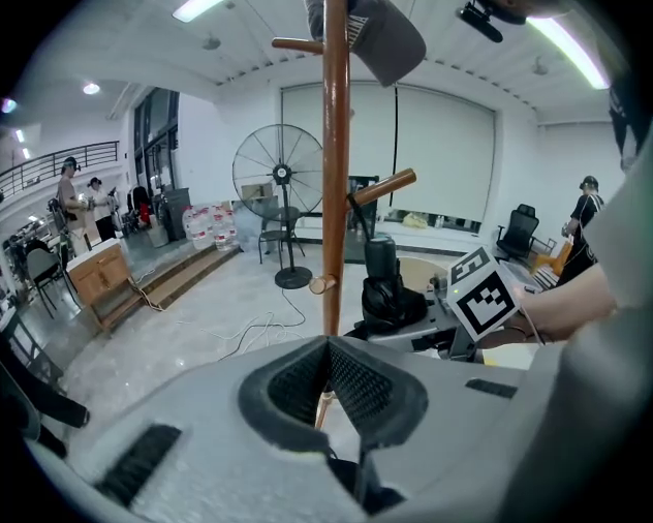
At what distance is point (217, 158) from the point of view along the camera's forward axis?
214.2cm

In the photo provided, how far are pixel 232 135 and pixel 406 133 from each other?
275.0cm

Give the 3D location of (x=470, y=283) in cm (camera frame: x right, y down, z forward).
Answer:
(14.7, 2.3, 12.5)

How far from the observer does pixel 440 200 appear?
2.104 metres

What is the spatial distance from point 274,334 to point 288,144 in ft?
4.783

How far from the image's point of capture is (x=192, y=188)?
246.1cm

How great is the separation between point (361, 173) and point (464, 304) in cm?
254.7

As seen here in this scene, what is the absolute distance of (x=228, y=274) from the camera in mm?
1721

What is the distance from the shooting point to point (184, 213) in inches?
73.40

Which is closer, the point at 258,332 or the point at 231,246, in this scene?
the point at 258,332

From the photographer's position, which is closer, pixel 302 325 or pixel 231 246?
pixel 302 325

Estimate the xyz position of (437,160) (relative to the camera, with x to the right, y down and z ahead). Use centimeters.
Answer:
(170.5, -155.1, 184.4)

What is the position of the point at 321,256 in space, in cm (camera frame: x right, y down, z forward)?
(-6.4, -6.4, 214.1)

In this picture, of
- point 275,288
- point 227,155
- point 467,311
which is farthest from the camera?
point 227,155

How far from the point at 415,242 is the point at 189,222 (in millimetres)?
3399

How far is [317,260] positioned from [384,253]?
186.6cm

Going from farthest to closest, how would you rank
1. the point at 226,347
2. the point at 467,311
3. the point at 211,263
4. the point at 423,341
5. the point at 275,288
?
the point at 211,263 > the point at 275,288 > the point at 226,347 > the point at 423,341 > the point at 467,311

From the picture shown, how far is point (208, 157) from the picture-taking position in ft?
7.035

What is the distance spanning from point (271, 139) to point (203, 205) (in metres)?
2.207

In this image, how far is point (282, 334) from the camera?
3.452 feet

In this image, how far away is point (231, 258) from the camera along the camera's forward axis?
2.077 meters

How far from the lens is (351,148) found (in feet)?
6.718

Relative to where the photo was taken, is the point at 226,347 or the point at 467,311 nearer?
the point at 467,311
